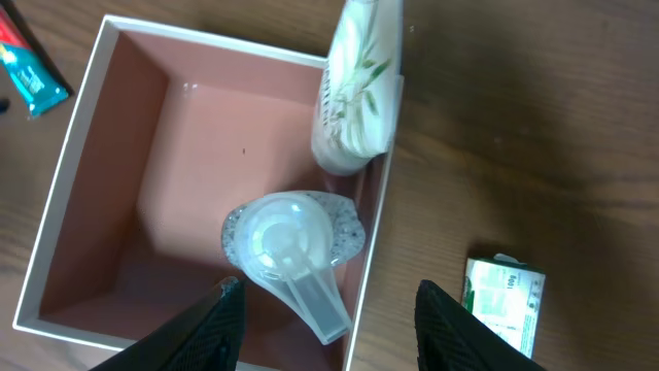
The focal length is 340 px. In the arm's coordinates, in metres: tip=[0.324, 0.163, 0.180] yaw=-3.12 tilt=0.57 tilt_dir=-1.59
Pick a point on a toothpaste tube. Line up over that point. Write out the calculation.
Toothpaste tube: pixel (44, 92)
Where the gripper would land: (321, 257)
Error right in the picture ≈ -0.234 m
Error up in the picture ≈ 0.135 m
Picture right, in the arm's axes = (cos(yaw), sin(yaw)) = (cos(-3.12), sin(-3.12)) = (-1.000, -0.022)
Picture up, in the arm's axes = (-sin(yaw), cos(yaw)) = (0.022, -1.000)
Move = error right · picture right + error up · picture up = -0.234 · (-1.000, -0.022) + 0.135 · (0.022, -1.000) = (0.237, -0.130) m
Goal = tip + move = (0.324, 0.163) + (0.237, -0.130) = (0.561, 0.033) m
Distance to move = √(0.237² + (-0.130)²) = 0.270 m
Lined up already (within 0.02 m)? 0.270 ≥ 0.02, so no
